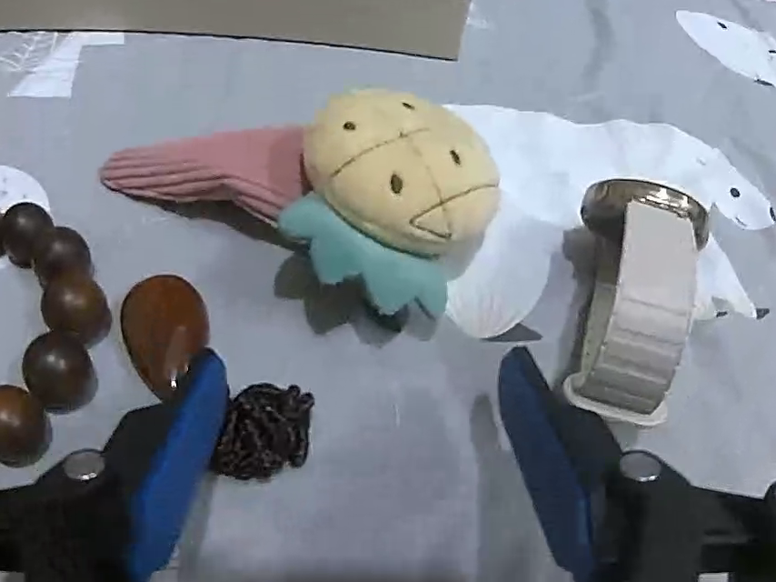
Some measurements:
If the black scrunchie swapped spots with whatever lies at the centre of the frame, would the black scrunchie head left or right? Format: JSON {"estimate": "right"}
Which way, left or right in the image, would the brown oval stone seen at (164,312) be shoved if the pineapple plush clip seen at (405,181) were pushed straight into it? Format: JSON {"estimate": "left"}
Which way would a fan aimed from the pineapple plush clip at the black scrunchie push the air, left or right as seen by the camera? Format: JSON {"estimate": "left"}
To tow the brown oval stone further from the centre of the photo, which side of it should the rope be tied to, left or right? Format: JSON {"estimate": "left"}
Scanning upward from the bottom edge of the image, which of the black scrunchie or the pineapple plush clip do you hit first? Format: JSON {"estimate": "the black scrunchie"}
